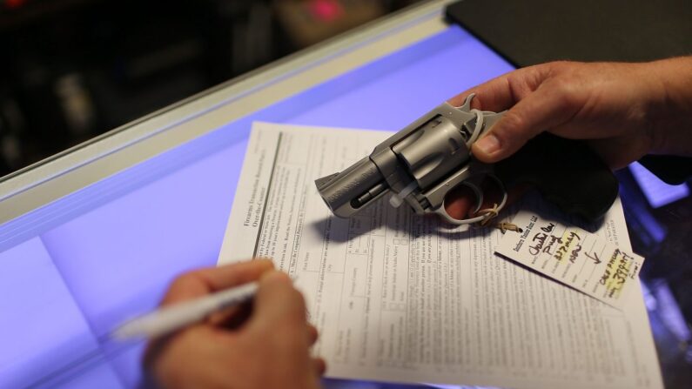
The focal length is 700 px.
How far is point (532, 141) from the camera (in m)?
0.420
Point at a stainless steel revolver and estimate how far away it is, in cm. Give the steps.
Pixel: (453, 164)
Edge pixels: (318, 180), (610, 172)
Size in pixels = sqrt((610 - 318)^2 + (180 - 172)^2) = 292 px
Actual size: about 17.2 cm
Distance from the camera = focal length * actual size / size in pixels = 700 * 17.2 / 292 = 41.2 cm
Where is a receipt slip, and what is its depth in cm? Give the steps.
Pixel: (572, 258)
Edge pixels: (506, 233), (634, 282)
Size in pixels = sqrt((634 - 506)^2 + (282 - 233)^2) = 137 px
Actual size: about 8.2 cm
Distance from the camera = focal length * actual size / size in pixels = 700 * 8.2 / 137 = 41.9 cm
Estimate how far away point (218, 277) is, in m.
0.336
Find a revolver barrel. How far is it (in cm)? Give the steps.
Pixel: (352, 188)
Edge pixels: (324, 199), (381, 176)
Size in pixels = sqrt((381 - 324)^2 + (199 - 176)^2) = 61 px
Actual size: about 3.6 cm
Distance from the camera = focal length * actual size / size in pixels = 700 * 3.6 / 61 = 41.3 cm
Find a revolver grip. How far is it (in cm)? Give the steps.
Pixel: (562, 175)
Edge pixels: (513, 155), (616, 197)
Size in pixels = sqrt((616 - 513)^2 + (197 - 155)^2) = 111 px
Actual size: about 6.7 cm
Distance from the camera = focal length * actual size / size in pixels = 700 * 6.7 / 111 = 42.3 cm
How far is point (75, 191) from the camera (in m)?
0.445
